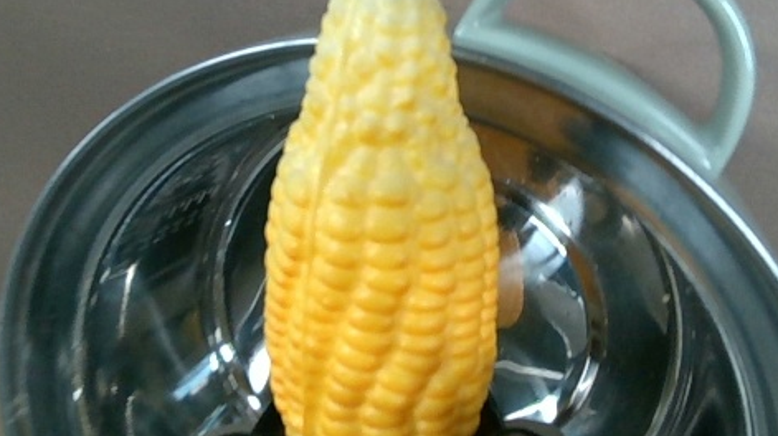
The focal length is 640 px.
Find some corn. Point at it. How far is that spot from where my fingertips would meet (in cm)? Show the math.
Where the fingertips would meet: pixel (389, 387), depth: about 16.4 cm
Corn: pixel (382, 222), depth: about 9.8 cm
Forward = object depth - fingertip depth = 9.8 - 16.4 = -6.6 cm
Right of the fingertips: about 0.3 cm
Down from the fingertips: about -4.9 cm
Straight-line distance = sqrt(forward^2 + right^2 + down^2) = sqrt((-6.6)^2 + 0.3^2 + (-4.9)^2) = 8.2 cm
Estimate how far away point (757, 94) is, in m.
0.26
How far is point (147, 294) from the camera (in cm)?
22.4
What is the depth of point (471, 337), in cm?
10.8
